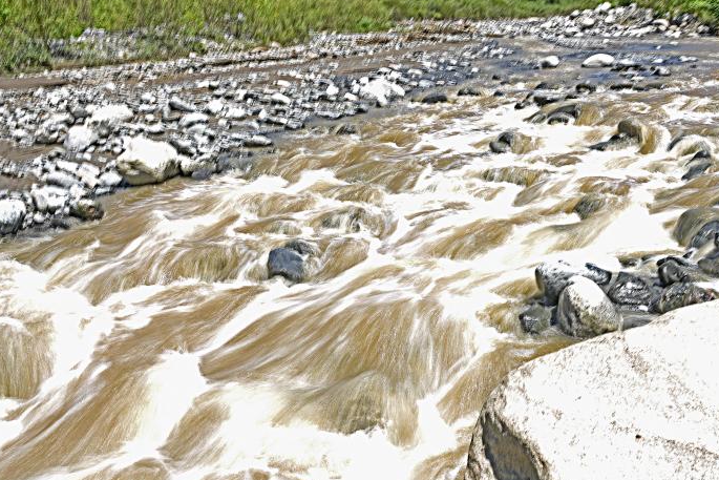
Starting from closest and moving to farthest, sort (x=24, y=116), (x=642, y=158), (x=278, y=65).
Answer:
(x=642, y=158) < (x=24, y=116) < (x=278, y=65)

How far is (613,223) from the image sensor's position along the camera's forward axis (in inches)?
259

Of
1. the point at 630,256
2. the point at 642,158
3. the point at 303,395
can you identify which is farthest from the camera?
the point at 642,158

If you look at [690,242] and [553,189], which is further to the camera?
[553,189]

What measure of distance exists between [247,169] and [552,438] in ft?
27.3

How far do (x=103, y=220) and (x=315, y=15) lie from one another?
2390cm

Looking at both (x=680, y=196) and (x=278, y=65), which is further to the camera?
(x=278, y=65)

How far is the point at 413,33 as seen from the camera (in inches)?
1242

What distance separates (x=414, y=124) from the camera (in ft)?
40.7

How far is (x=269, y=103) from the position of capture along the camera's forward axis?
14.2 meters

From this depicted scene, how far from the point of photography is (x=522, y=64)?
20.3m

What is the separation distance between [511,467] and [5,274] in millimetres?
6023

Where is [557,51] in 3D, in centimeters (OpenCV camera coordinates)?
(705, -665, 2360)

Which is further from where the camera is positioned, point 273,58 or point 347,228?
point 273,58

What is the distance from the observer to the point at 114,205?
881 cm

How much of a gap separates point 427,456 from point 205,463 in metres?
1.35

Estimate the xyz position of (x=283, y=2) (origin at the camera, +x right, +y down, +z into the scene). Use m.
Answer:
(-3.20, -10.10, 28.98)

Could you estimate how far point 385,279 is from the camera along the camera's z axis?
6.21m

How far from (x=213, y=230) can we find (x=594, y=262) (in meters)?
4.33

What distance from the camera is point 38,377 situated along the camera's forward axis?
516 cm

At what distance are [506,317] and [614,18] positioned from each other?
114 ft

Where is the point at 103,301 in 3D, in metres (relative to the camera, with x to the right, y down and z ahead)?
(-2.44, 0.60, 6.41)

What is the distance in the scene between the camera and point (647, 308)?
4673mm
